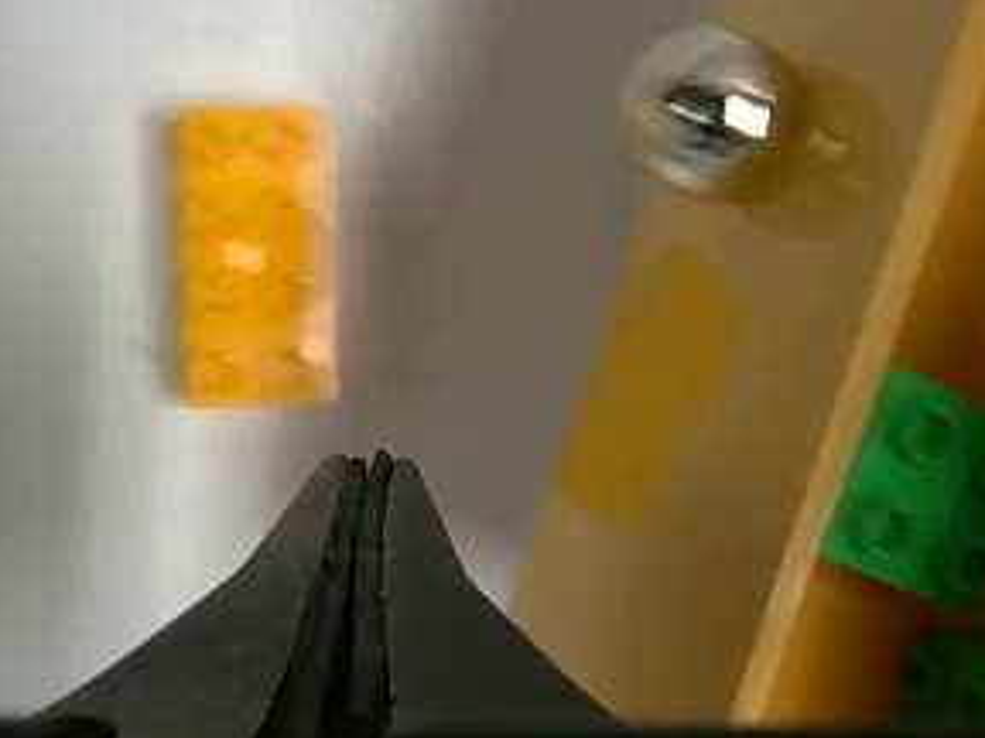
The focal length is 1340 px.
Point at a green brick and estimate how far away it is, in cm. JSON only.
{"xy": [945, 469], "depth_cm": 20.5}
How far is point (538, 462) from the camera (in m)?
0.320
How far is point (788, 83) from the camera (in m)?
0.172
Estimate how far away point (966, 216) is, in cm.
22.2
